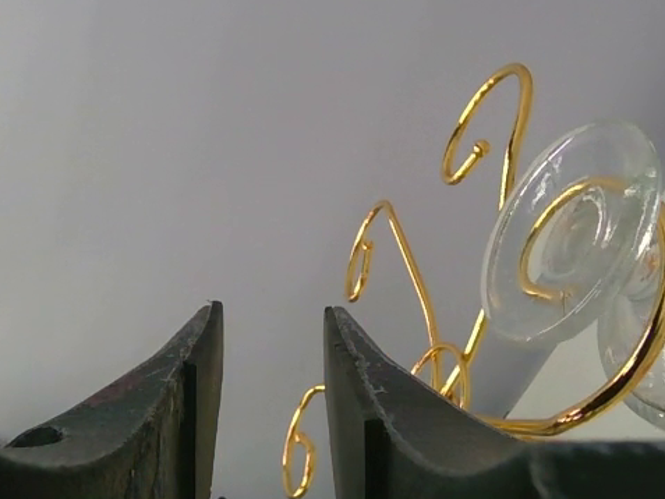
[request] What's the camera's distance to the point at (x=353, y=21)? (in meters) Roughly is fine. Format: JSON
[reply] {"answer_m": 0.58}
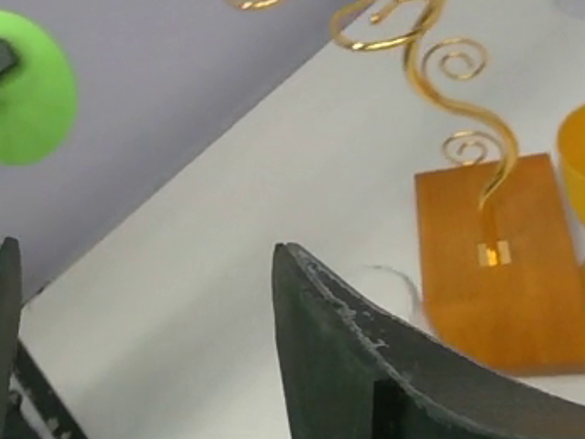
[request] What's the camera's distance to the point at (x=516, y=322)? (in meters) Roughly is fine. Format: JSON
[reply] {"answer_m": 0.61}
